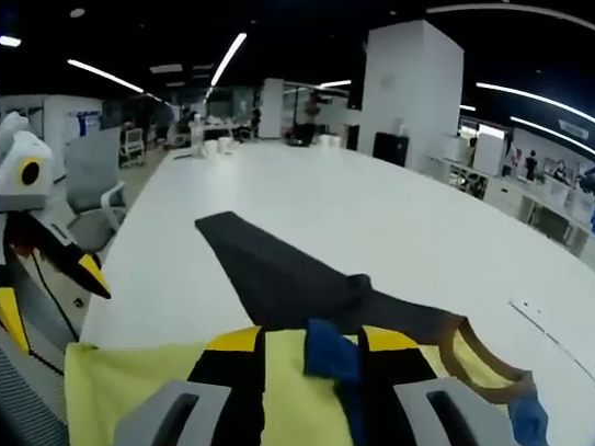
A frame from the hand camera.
> I want to know how far point column 244, row 309 is from the camera. Answer in centimeters. Answer in JSON.
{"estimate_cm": 24.3}
> Any idea how far point column 469, row 375 is from point column 499, row 195? Answer in centimeters. Answer in JSON.
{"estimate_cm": 216.8}
> how much deeper in the frame is point column 444, row 238 than point column 446, row 368
Answer in centimeters. Answer in JSON.
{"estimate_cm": 25.9}
> Work out how much farther point column 404, row 239 lies from the camera than point column 469, row 375 does. Answer in centimeters. Answer in JSON.
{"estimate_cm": 26.5}
> So how much further back is point column 499, row 195 than point column 158, row 384, then? Answer in centimeters. Answer in JSON.
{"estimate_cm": 136.4}
